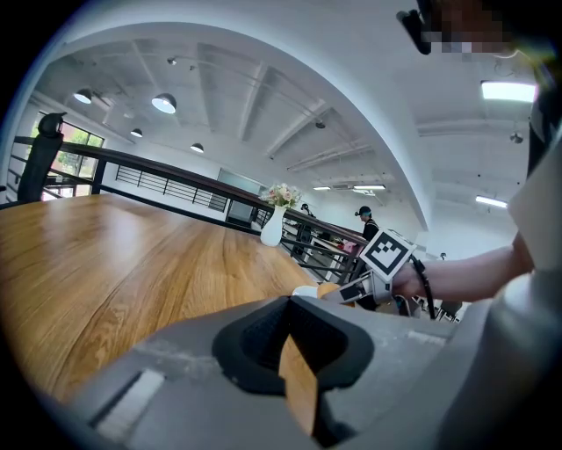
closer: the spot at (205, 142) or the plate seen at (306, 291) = plate seen at (306, 291)
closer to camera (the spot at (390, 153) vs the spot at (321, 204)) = spot at (390, 153)
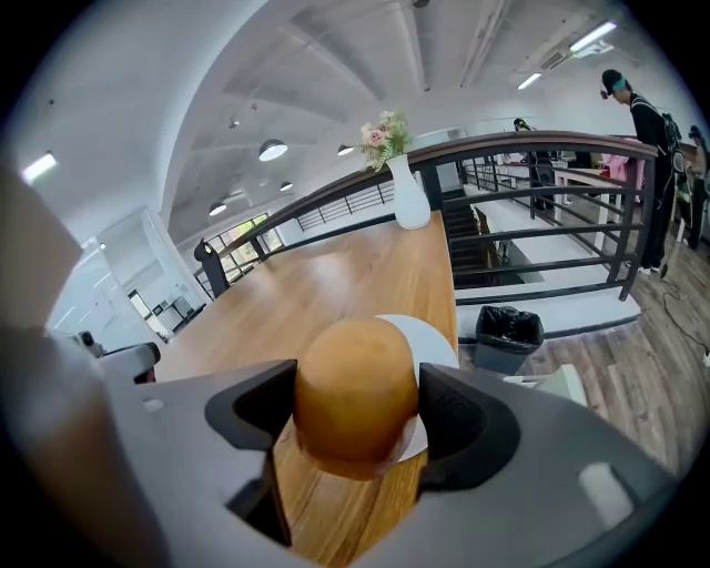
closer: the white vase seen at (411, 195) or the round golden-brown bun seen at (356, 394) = round golden-brown bun
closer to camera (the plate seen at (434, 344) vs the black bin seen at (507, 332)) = plate
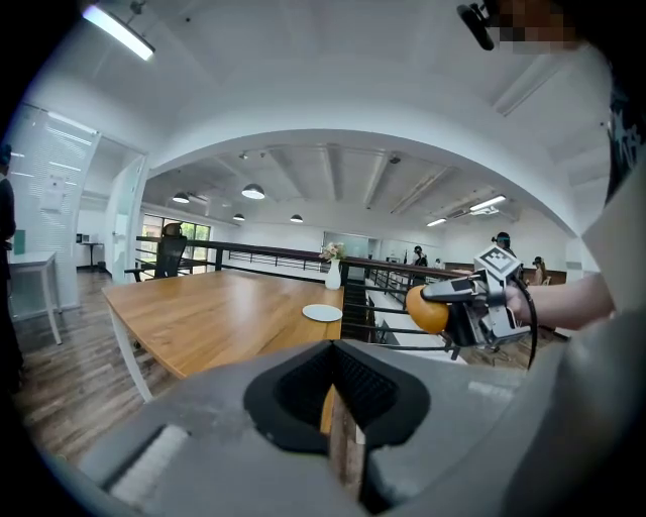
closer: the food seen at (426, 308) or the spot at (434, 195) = food seen at (426, 308)
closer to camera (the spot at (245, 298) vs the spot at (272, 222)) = spot at (245, 298)
